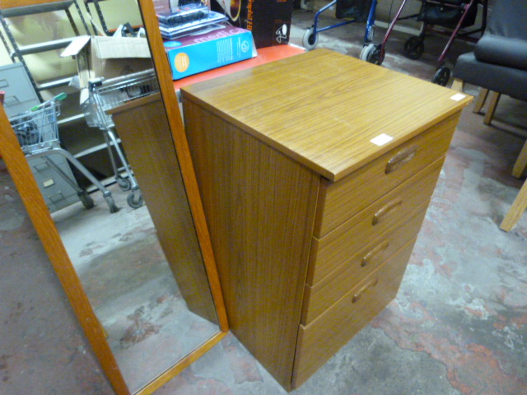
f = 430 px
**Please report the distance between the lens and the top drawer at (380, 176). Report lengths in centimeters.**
Somewhere near 86.8 centimeters.

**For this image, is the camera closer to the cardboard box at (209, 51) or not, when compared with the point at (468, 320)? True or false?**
True

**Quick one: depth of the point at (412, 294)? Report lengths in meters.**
Maybe 1.518 meters.

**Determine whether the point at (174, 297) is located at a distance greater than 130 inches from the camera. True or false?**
False

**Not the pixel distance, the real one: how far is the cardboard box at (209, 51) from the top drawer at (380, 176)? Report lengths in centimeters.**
Just about 58.0 centimeters.

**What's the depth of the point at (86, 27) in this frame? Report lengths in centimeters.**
94.9 centimeters, roughly.

